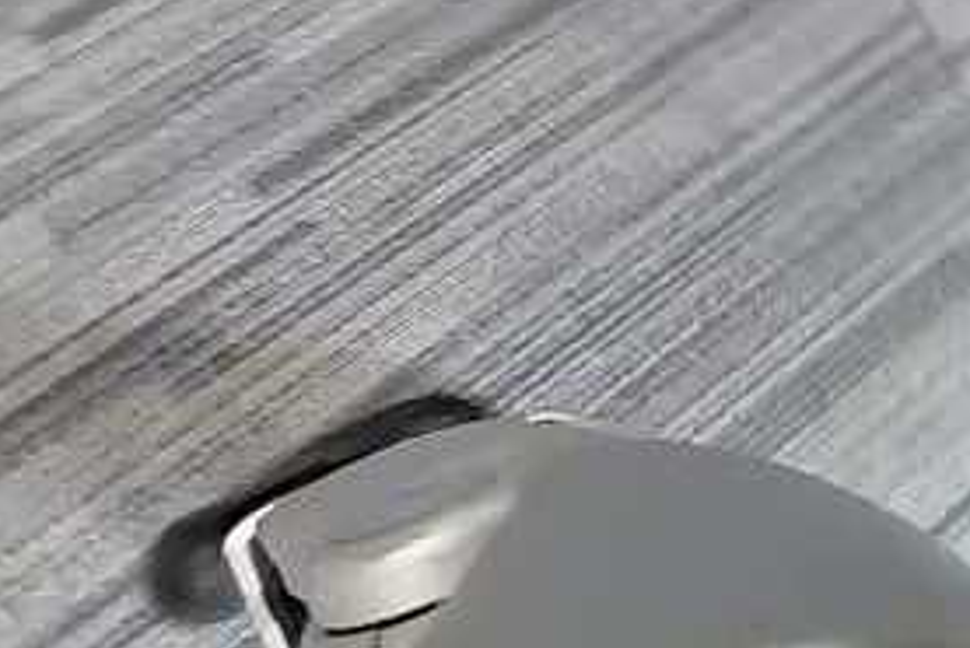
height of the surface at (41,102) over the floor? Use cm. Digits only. 0.0
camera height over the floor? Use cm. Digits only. 60.8
